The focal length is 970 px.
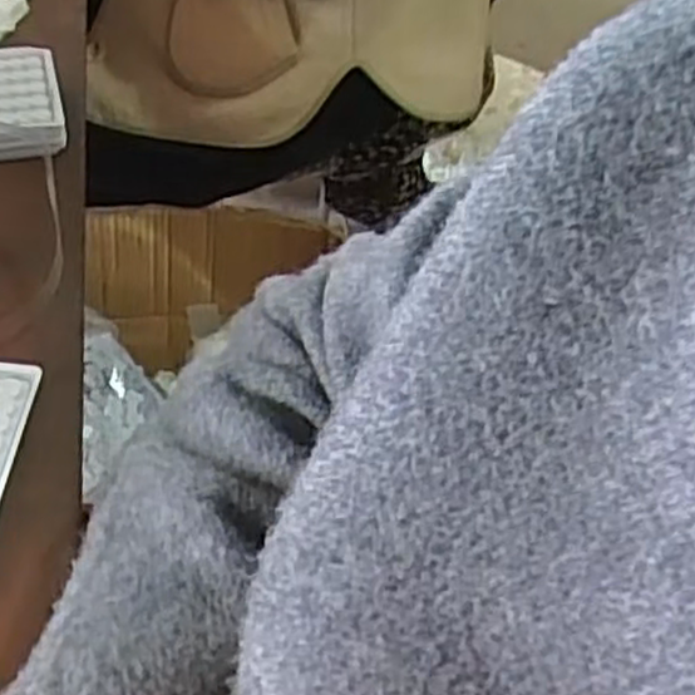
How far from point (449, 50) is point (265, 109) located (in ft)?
0.718

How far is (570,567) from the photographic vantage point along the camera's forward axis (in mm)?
235

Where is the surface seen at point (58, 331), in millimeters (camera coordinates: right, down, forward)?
(-154, -8, 500)

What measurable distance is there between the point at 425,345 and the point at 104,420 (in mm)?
707

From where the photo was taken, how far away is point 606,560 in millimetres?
233

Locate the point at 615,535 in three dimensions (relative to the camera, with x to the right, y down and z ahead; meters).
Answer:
(0.060, 0.043, 0.233)

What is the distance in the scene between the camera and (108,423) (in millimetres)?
900

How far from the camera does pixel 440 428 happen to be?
0.240 m

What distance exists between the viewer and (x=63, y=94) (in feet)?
2.165

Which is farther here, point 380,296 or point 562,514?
point 380,296

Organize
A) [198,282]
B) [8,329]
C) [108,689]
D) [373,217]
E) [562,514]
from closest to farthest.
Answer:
[562,514], [108,689], [8,329], [198,282], [373,217]

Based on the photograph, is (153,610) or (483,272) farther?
(153,610)

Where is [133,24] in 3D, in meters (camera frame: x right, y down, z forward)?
(-0.222, -0.335, 0.980)

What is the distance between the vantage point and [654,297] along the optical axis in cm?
23.7

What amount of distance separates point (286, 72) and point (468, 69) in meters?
0.224

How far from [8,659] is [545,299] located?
28.1 cm

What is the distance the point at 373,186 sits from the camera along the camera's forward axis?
127.0 centimetres

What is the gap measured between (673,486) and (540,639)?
47mm

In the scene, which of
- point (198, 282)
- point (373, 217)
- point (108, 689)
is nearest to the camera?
point (108, 689)

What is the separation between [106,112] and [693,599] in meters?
0.916

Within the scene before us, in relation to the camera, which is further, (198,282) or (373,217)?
(373,217)

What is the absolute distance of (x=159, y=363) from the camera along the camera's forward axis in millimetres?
1062

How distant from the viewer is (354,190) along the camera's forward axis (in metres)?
1.285
